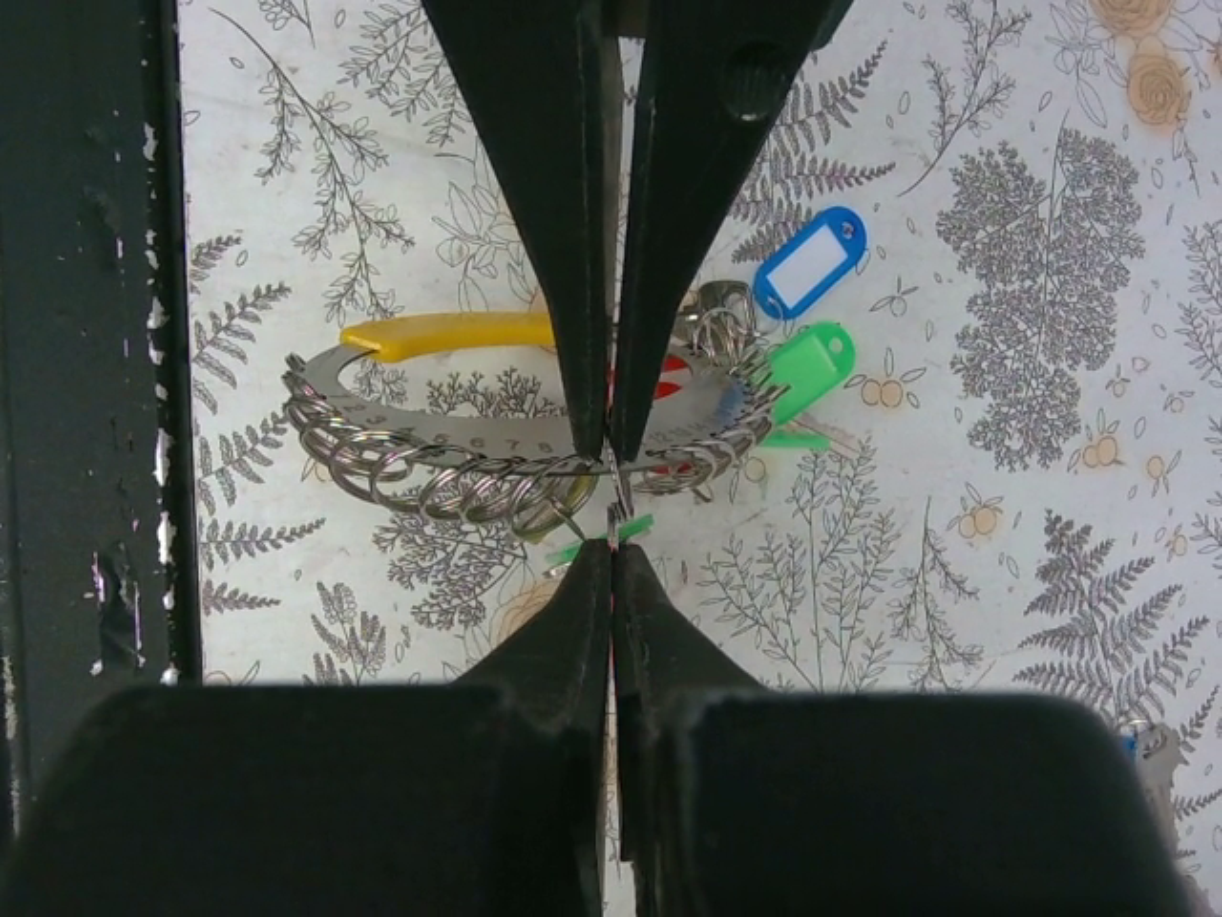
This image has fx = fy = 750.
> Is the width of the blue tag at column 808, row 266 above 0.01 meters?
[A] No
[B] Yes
B
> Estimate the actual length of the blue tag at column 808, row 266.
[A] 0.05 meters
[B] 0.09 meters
A
